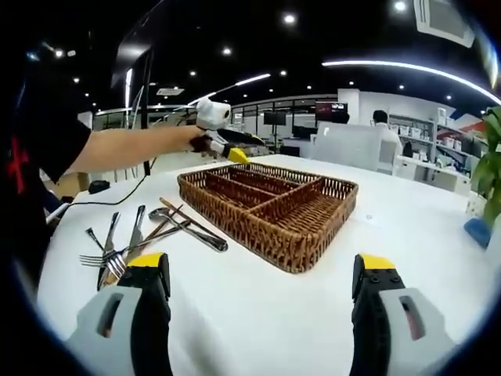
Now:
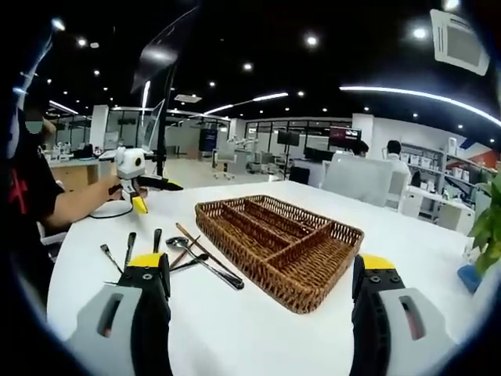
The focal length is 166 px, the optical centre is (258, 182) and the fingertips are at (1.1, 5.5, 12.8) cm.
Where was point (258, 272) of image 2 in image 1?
[241, 228]
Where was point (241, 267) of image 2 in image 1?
[224, 227]
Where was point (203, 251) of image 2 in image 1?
[185, 218]
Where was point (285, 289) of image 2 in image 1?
[272, 241]
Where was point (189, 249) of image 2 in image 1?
[171, 217]
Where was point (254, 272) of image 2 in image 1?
[237, 230]
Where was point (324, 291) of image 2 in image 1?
[318, 238]
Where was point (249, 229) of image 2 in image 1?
[233, 191]
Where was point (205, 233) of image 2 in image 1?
[188, 201]
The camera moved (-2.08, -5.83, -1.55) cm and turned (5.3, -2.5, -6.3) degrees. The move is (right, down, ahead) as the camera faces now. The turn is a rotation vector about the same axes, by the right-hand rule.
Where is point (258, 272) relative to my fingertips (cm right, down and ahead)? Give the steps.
Match in image 1: (241, 228)
Lens distortion: too large to triangulate
Depth by eye ~ 22.3 cm
Right of the camera ~ 0.0 cm
Down from the camera ~ 13.5 cm
Offset = (right, down, depth) - fingertips = (0.0, 13.5, 22.3) - (1.1, 5.5, 12.8) = (-1.1, 8.0, 9.5) cm
Between the fingers? no
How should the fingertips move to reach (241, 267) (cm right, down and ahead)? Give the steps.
Match in image 1: (224, 227)
Lens distortion: too large to triangulate
Depth by eye ~ 25.3 cm
Right of the camera ~ -2.9 cm
Down from the camera ~ 14.5 cm
Offset = (right, down, depth) - fingertips = (-2.9, 14.5, 25.3) - (1.1, 5.5, 12.8) = (-4.0, 9.0, 12.5) cm
Between the fingers? no
